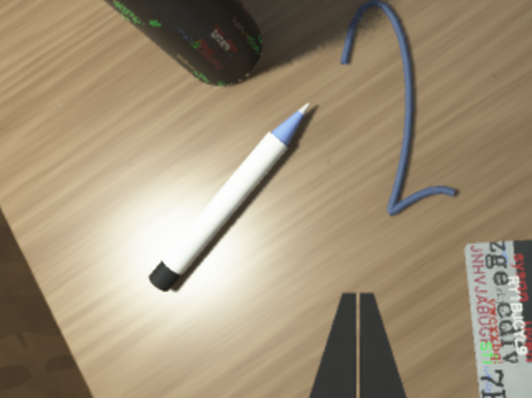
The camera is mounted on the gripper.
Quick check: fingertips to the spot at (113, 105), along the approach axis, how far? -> 264 millimeters
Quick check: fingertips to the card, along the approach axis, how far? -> 186 millimeters
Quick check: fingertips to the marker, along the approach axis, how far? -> 215 millimeters
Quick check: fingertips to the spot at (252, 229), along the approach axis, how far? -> 222 millimeters
